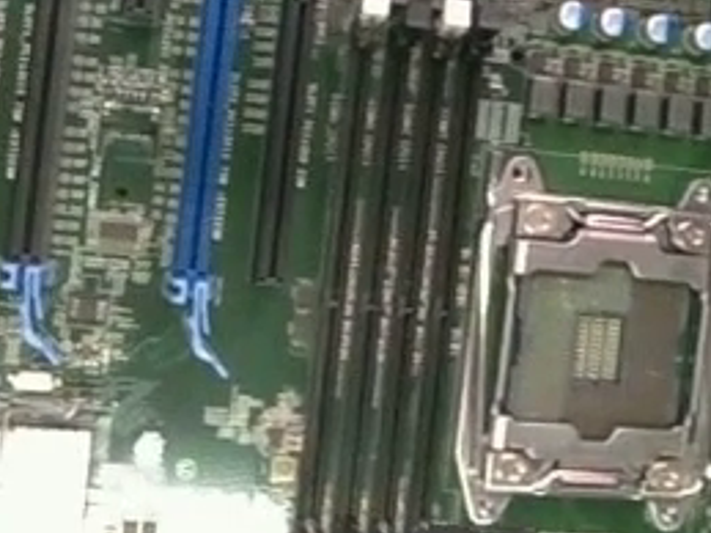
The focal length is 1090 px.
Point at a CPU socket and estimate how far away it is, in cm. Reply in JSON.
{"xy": [594, 344], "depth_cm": 30.7}
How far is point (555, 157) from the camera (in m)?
0.31
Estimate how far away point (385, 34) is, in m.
0.29
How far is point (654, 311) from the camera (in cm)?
31.1
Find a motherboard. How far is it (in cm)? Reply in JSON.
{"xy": [270, 171], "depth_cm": 28.9}
